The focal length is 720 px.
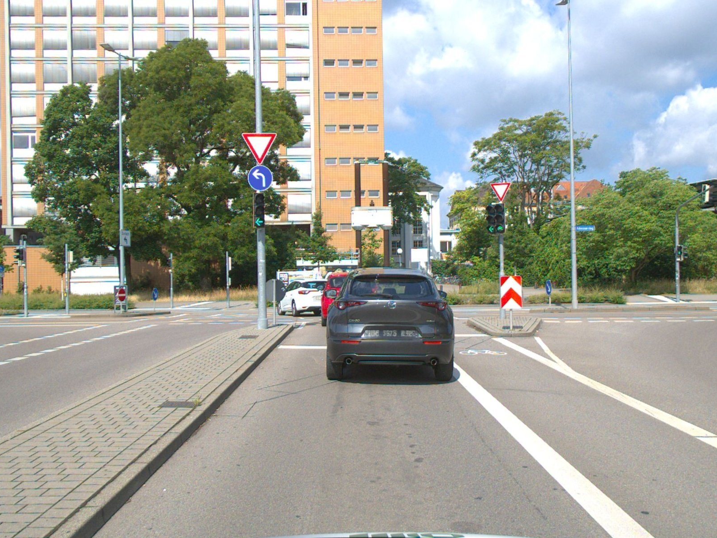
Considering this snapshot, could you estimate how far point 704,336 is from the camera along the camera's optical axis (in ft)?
53.8

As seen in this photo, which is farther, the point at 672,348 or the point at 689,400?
the point at 672,348

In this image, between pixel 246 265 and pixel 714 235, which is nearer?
pixel 714 235

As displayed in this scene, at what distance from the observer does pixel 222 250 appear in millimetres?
56274

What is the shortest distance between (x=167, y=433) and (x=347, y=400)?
104 inches

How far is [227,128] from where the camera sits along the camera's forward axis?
180 feet

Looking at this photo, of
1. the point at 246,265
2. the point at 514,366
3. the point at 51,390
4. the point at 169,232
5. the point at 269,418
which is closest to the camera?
the point at 269,418

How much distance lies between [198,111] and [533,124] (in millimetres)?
33708

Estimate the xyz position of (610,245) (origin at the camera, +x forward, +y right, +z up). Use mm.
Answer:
(47748, 16698, 1468)

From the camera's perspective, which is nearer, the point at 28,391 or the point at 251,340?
the point at 28,391

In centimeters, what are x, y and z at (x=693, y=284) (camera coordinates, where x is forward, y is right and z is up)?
(4857, 2260, -98)

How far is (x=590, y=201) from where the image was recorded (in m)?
49.8

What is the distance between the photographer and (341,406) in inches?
349

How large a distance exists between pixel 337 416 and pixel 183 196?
49277 mm

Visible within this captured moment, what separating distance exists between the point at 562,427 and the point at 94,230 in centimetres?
5309

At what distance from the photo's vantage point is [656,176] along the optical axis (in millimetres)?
48272

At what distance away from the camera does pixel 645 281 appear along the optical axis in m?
51.6

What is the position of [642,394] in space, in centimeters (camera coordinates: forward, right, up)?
(910, 359, -151)

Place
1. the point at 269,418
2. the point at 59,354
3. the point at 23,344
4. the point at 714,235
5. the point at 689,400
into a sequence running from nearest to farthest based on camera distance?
the point at 269,418, the point at 689,400, the point at 59,354, the point at 23,344, the point at 714,235

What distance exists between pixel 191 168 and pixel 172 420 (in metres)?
59.8

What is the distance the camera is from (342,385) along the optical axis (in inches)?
369

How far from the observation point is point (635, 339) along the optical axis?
16.0 m

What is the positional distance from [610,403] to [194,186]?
160ft
